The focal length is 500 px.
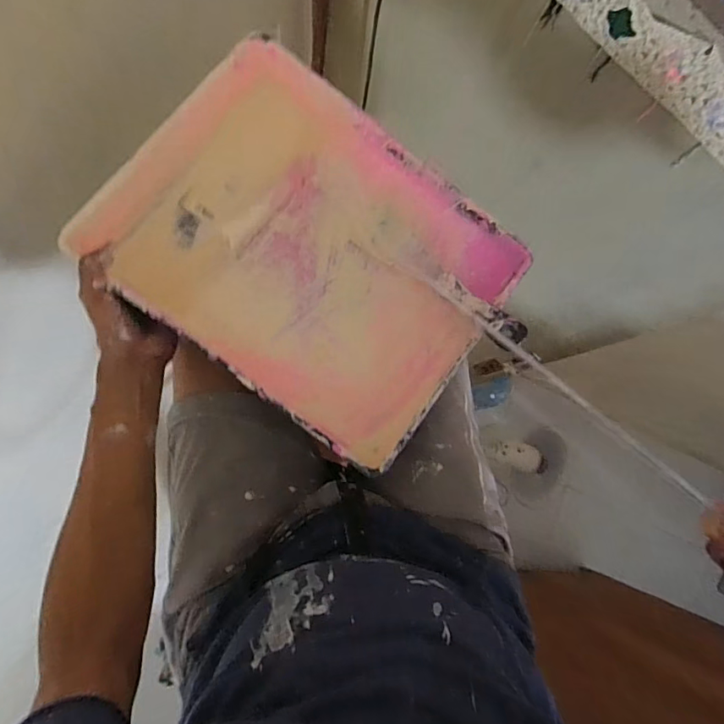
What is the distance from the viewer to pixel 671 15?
507 mm

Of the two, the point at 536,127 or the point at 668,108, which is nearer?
the point at 668,108

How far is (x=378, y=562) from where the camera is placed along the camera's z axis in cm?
41.5

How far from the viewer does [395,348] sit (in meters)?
0.50

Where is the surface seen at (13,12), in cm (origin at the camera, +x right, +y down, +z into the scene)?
(-27.4, -27.5, 39.3)

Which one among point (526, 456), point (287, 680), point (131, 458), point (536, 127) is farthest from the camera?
point (526, 456)

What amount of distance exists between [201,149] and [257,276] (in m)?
0.14

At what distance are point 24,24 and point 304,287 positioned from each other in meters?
0.31

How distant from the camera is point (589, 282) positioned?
0.91m

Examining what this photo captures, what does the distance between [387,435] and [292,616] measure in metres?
0.18

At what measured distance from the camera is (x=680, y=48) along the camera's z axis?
1.696 ft

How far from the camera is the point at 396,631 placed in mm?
351

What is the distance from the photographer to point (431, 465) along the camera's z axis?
0.48 meters

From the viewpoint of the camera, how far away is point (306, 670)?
329mm

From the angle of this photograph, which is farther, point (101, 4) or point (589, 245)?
point (589, 245)

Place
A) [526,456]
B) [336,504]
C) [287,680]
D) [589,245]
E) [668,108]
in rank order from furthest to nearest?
1. [526,456]
2. [589,245]
3. [668,108]
4. [336,504]
5. [287,680]

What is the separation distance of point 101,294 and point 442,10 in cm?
64.0

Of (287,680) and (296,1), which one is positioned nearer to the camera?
(287,680)

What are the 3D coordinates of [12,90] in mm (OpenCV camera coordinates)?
(-297, -231, 424)

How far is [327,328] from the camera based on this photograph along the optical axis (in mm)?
494

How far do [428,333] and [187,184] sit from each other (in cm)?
29.7

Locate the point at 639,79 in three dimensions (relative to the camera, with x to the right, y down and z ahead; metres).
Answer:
(0.316, -0.321, 0.568)

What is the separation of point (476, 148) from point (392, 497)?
659mm
